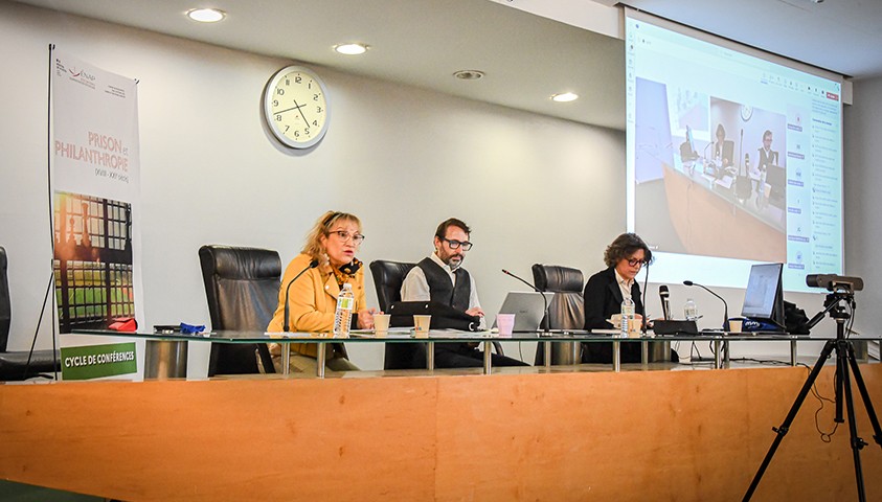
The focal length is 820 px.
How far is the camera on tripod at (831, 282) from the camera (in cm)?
311.3
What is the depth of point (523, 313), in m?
3.37
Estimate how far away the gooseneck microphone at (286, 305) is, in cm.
292.6
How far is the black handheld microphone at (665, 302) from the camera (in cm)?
343.0
